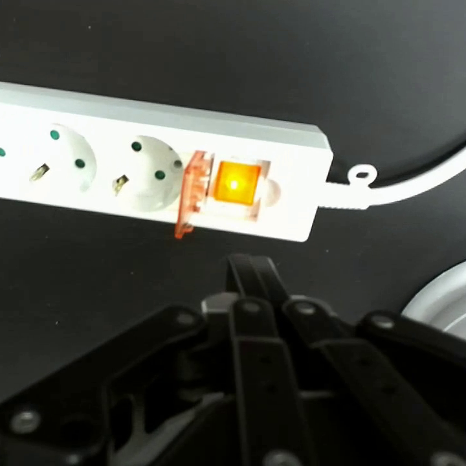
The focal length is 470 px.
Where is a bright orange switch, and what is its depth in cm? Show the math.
Position in the image: (237, 178)
Endpoints: (216, 179), (256, 185)
Size in pixels = √((256 - 216)² + (185 - 179)²) = 40 px
True size ≈ 1.9 cm
Distance = focal length × true size / size in pixels = 470 × 1.9 / 40 = 22.3 cm
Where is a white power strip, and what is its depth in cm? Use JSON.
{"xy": [32, 144], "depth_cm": 23.7}
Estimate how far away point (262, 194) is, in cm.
23.0
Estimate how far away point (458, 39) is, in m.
0.220
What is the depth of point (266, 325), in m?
0.119
